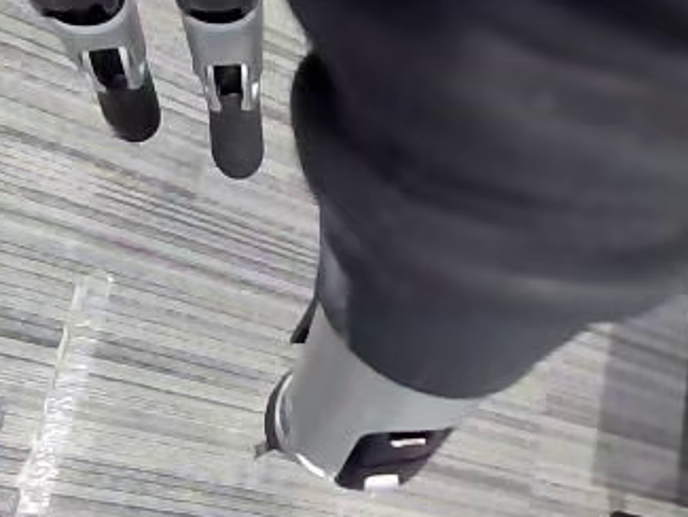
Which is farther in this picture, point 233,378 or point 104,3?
point 233,378

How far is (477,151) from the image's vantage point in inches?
2.39

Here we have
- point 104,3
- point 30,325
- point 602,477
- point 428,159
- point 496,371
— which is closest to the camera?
point 428,159

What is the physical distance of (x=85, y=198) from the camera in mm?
597

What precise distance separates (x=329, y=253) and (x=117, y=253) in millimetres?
564

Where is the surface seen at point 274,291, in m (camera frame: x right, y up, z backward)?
(-0.073, -0.035, -0.671)

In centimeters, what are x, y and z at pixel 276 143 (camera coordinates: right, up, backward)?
(-7.3, 12.4, -68.6)

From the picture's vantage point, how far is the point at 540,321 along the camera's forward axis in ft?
0.248

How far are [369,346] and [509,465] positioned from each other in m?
0.761

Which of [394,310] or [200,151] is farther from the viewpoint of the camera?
[200,151]

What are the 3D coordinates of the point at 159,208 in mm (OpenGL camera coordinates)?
(-182, 49, -625)

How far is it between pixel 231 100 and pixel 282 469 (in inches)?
21.56

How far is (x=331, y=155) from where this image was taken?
70mm

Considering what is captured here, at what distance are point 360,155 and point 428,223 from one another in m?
0.010

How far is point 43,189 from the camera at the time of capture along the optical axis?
582mm

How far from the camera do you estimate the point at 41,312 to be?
57.2 cm

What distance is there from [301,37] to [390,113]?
69.5cm

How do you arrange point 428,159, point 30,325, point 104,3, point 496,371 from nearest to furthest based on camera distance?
1. point 428,159
2. point 496,371
3. point 104,3
4. point 30,325

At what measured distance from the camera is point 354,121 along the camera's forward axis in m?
0.066

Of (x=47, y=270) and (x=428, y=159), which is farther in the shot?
(x=47, y=270)

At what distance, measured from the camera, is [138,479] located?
598 mm

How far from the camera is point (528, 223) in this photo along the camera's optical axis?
66mm

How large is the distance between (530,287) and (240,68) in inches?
4.56
